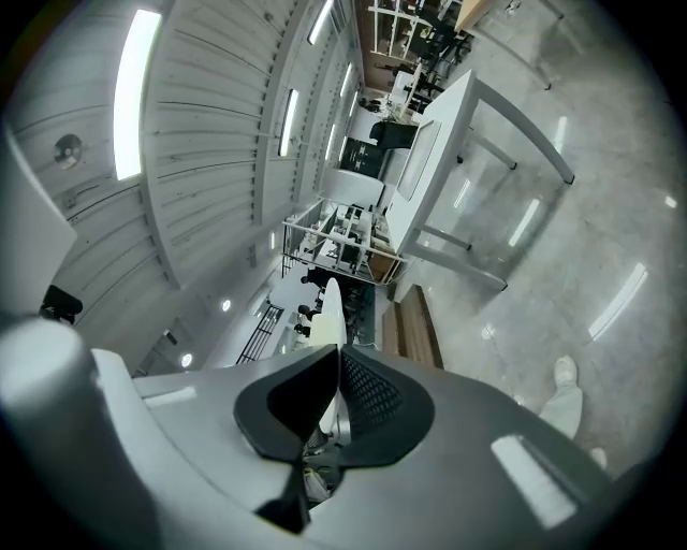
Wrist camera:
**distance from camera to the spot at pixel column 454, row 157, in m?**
Approx. 0.355 m

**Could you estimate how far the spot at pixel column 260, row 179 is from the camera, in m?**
Approx. 1.931 m

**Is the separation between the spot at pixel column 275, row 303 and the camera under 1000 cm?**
Yes

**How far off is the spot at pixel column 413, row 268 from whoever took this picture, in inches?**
Approx. 65.8 in

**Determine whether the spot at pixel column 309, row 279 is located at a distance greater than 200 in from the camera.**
No

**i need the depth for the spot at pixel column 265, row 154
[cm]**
Approx. 172.1 cm

